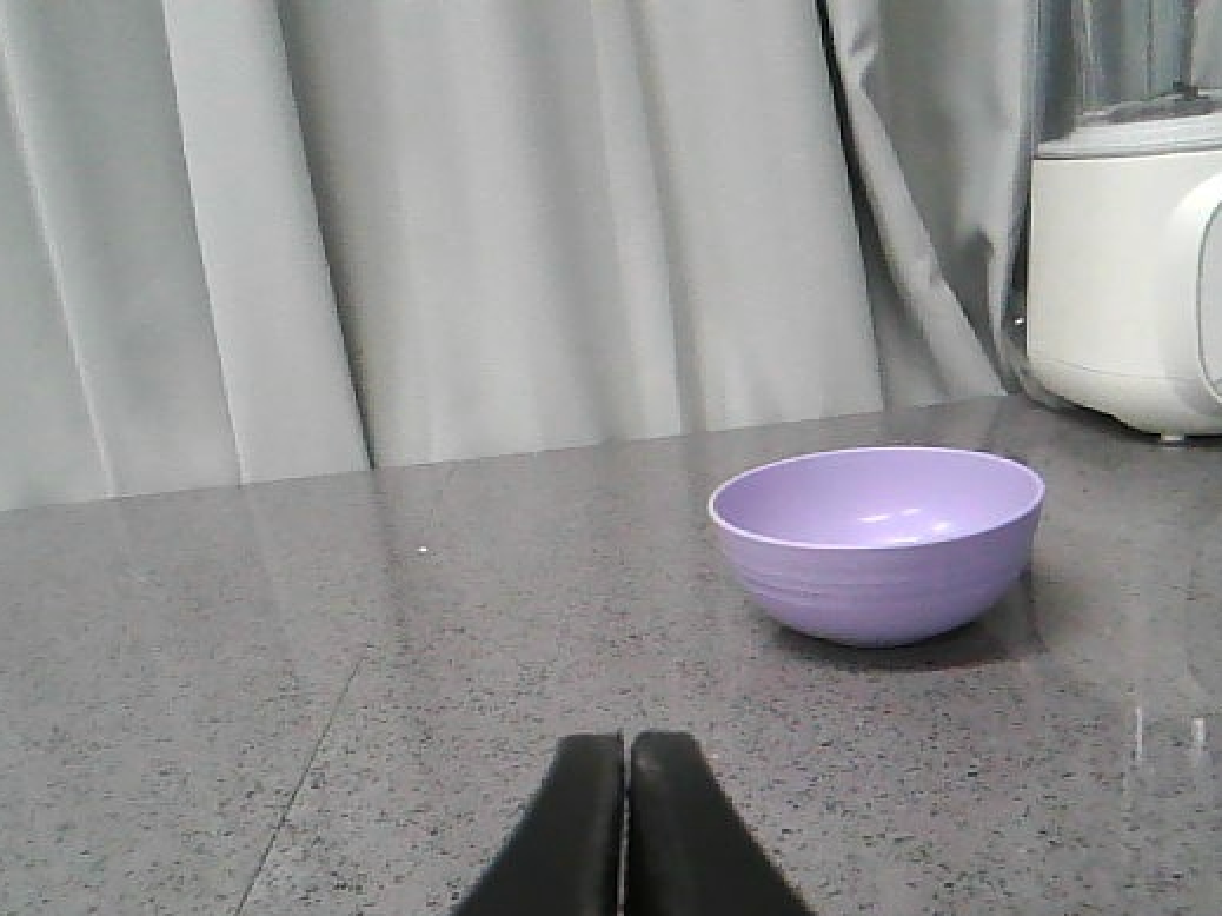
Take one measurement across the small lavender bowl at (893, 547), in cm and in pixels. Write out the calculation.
Real span ~ 11.7 cm
Opposite edges: (721, 547), (1030, 547)
Span in pixels = 1030 - 721 = 309 px
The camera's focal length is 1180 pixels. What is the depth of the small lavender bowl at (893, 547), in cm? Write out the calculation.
Distance from the camera = focal length * real span / span in pixels = 1180 * 11.7 / 309 = 44.7 cm
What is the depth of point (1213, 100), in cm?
69.9
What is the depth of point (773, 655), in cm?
48.5
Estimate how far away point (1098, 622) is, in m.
0.480
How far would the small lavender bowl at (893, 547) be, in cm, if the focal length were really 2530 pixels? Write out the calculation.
Distance from the camera = focal length * real span / span in pixels = 2530 * 11.7 / 309 = 95.8 cm
